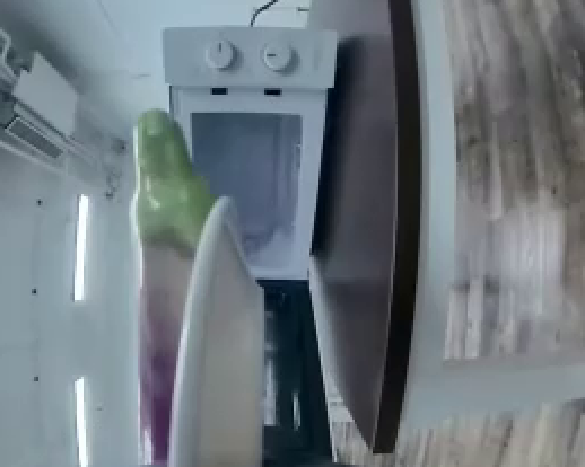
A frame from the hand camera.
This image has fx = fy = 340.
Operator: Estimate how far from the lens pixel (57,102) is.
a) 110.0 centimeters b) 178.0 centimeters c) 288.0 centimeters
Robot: c)
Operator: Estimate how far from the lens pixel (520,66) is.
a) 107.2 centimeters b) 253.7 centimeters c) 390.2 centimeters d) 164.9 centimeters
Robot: a)
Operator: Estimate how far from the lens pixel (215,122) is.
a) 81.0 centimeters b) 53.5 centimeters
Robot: b)
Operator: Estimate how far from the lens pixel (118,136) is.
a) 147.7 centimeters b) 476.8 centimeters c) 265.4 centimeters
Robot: b)
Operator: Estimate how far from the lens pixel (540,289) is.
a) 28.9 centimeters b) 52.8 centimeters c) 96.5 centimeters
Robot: c)
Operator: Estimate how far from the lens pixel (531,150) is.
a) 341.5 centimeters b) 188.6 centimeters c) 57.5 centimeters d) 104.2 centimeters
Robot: d)
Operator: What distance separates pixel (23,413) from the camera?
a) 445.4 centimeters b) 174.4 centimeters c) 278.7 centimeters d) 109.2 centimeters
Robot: c)
